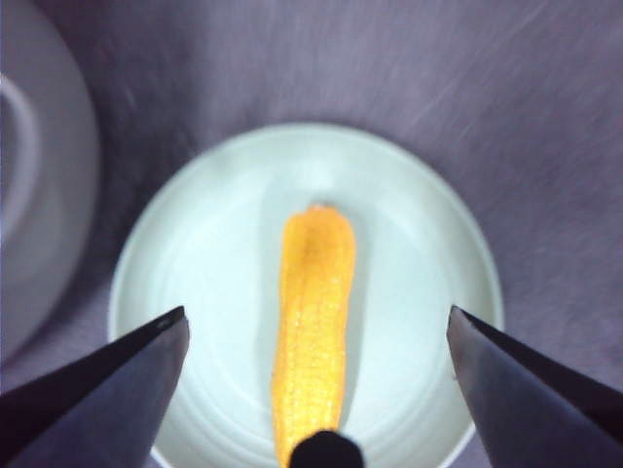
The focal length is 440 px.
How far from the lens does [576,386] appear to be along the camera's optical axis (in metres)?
0.078

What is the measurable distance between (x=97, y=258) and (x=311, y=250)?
0.131m

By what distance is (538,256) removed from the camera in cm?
25.3

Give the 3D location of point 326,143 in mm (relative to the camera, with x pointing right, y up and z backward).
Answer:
(4, 49, -239)

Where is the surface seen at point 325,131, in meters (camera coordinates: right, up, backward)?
(0.003, 0.055, -0.236)

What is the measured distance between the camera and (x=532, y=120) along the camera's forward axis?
26.3cm

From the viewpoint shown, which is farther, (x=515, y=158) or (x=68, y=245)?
(x=515, y=158)

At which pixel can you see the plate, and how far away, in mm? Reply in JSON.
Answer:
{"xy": [428, 253], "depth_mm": 244}

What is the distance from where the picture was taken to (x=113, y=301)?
227mm

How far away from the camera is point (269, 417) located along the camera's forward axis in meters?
0.238

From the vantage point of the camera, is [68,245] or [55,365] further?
[55,365]

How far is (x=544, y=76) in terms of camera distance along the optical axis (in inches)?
10.48

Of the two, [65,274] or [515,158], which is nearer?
[65,274]

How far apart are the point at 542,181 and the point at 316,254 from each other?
145 mm

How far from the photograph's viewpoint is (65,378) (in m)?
0.074

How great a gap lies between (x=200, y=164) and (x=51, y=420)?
18.4cm

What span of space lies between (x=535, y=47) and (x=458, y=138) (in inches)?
2.98

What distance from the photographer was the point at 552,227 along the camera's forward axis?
25.5 cm

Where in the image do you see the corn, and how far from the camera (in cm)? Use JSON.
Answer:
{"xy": [313, 331], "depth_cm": 21.0}
